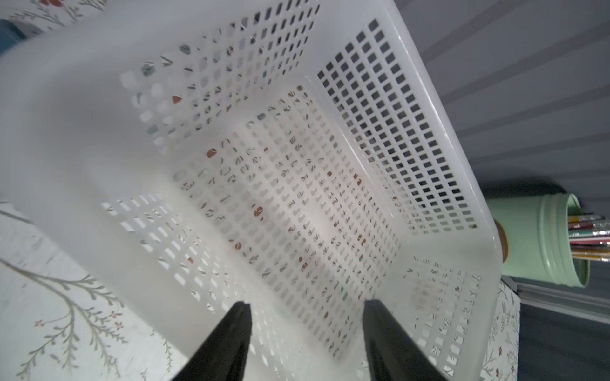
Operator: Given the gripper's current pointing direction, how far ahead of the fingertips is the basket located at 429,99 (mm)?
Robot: 153 mm
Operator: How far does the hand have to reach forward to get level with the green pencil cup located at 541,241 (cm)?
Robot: 12.9 cm
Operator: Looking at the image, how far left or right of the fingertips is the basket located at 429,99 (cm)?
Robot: Right by 11.8 cm
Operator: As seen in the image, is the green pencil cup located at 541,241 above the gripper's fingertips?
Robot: Yes
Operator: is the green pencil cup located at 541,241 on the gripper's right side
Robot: Yes
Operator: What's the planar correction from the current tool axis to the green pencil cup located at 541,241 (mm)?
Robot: Right by 269 mm, then down by 70 mm
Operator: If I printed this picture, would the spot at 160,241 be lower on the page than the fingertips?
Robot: No
